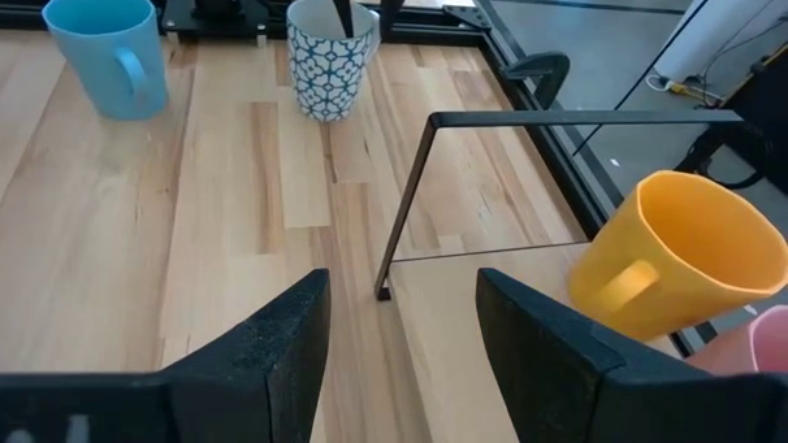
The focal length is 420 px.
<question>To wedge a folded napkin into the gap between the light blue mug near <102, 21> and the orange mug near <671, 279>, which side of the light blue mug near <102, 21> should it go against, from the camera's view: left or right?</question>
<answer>right</answer>
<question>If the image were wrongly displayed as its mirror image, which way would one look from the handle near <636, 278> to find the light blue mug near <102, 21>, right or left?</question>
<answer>right</answer>
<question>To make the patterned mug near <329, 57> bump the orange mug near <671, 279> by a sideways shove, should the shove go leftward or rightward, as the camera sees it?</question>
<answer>rightward</answer>
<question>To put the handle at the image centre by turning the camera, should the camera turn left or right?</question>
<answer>right</answer>
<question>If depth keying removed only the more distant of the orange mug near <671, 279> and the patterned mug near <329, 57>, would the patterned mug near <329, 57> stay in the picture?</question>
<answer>no</answer>
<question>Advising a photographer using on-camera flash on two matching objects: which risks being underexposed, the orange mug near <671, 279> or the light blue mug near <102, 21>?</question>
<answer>the light blue mug</answer>
